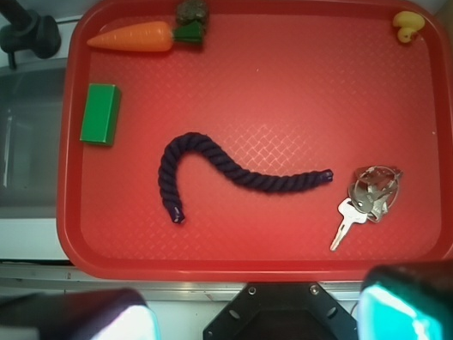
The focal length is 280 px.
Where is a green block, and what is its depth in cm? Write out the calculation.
Position in the image: (100, 114)
Edges: (84, 111), (117, 116)
Size in pixels = sqrt((117 - 84)^2 + (116 - 111)^2) = 33 px
Real size: about 3.2 cm
Depth = focal length * real size / size in pixels = 280 * 3.2 / 33 = 27.2 cm
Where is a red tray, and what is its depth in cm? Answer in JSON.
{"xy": [257, 258], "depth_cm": 27.8}
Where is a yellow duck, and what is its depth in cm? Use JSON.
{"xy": [408, 26], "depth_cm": 28.7}
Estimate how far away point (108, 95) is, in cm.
26.9
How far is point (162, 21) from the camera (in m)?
0.292
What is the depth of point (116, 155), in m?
0.280
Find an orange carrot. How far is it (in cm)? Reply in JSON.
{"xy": [132, 37], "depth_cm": 27.5}
